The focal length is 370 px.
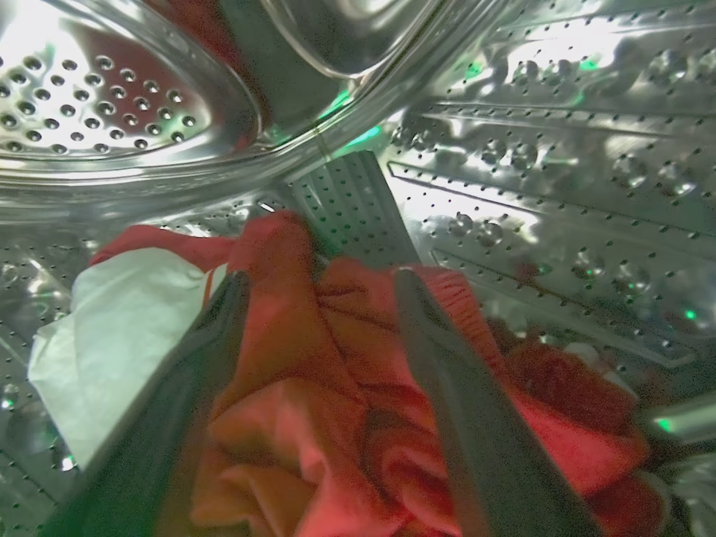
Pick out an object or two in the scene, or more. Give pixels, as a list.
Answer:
- washing machine [563,148]

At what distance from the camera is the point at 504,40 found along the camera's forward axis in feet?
0.761

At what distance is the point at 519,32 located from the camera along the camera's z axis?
226mm

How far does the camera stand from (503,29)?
0.232 metres

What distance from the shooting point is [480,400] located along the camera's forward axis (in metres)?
0.069
